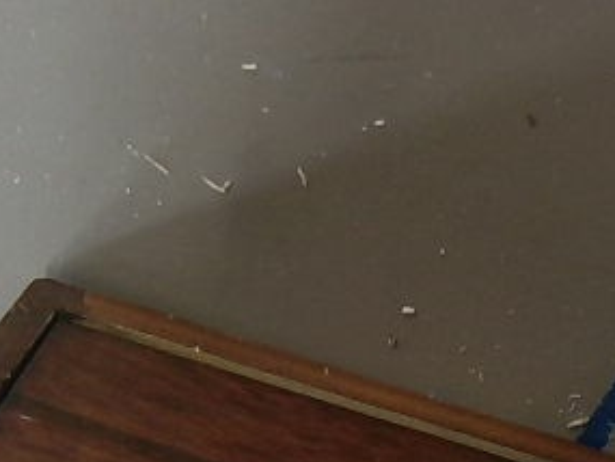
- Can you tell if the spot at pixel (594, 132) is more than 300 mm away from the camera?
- no
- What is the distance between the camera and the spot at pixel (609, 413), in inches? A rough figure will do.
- About 12 in from the camera.
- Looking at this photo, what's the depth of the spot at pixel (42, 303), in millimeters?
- It's roughly 306 mm from the lens.
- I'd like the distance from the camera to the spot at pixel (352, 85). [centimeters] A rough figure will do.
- Its depth is about 26 cm.
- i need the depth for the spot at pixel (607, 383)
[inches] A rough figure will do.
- 12 in or so.
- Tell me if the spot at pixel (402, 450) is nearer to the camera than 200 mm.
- no
